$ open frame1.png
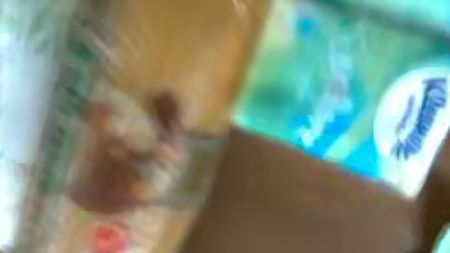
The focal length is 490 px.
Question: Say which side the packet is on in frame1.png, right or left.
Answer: right

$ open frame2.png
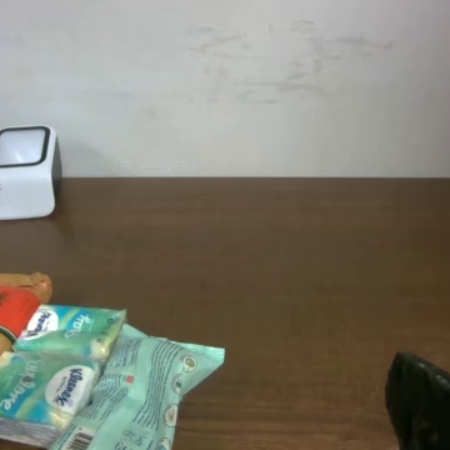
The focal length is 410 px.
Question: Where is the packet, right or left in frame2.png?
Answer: left

